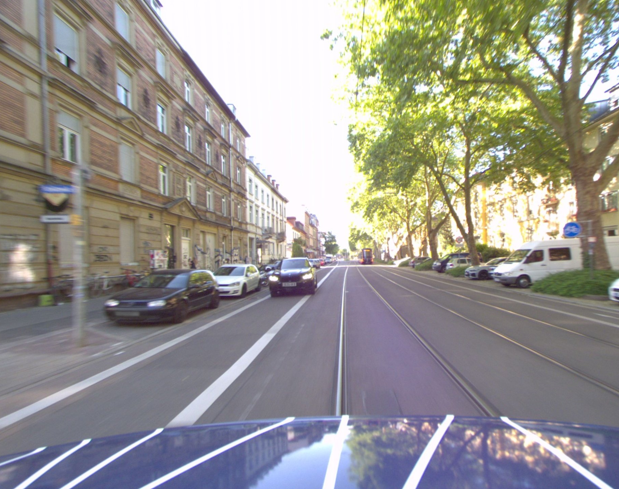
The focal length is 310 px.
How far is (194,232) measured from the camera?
76.3 ft

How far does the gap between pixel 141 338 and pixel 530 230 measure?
1542 inches

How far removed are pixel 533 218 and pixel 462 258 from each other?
11714mm

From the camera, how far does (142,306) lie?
8.08 m

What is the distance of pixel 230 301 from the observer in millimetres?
13720

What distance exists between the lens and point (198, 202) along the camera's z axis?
24099 mm

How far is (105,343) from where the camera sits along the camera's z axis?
7.31 m

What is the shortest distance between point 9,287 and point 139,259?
649cm

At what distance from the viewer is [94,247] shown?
14.5 metres

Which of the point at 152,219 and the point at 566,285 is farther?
the point at 152,219

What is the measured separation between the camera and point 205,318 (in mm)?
10034

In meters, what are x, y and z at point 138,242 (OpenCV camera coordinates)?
(-8.72, -0.01, 17.39)

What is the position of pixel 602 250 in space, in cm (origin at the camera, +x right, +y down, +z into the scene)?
(1208, 22, 1137)

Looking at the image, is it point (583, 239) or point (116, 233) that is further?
point (116, 233)

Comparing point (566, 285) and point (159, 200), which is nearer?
point (566, 285)

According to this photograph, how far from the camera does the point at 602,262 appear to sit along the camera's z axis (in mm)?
11359

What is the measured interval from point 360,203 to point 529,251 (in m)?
30.1

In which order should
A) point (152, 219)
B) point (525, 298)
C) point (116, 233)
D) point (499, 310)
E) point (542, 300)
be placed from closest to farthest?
point (499, 310) < point (542, 300) < point (525, 298) < point (116, 233) < point (152, 219)

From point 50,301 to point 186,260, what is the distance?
11.0 metres

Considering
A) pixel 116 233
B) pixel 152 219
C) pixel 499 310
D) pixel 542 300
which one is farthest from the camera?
pixel 152 219

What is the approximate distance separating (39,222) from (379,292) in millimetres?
13280

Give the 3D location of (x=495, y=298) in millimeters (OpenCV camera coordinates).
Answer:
(7932, 2310, 12195)

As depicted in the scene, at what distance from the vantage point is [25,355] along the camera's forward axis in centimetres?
650
